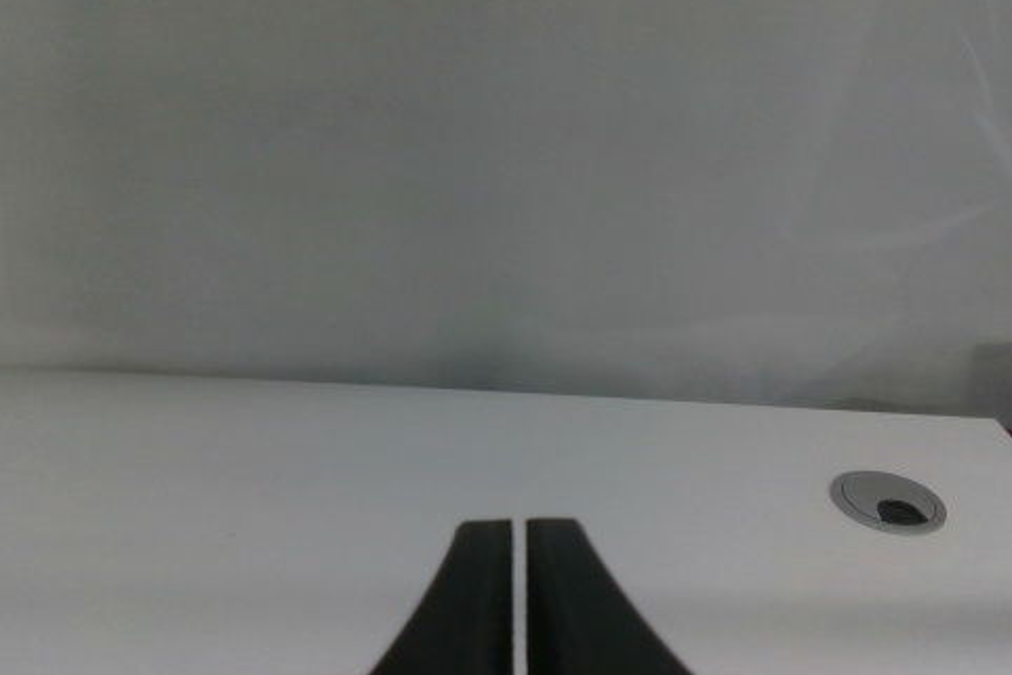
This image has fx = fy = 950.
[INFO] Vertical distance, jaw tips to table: 191 mm
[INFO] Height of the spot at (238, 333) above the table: 22 mm
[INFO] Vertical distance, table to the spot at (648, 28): 218 mm
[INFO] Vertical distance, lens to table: 266 mm
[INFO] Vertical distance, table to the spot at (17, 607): 0 mm
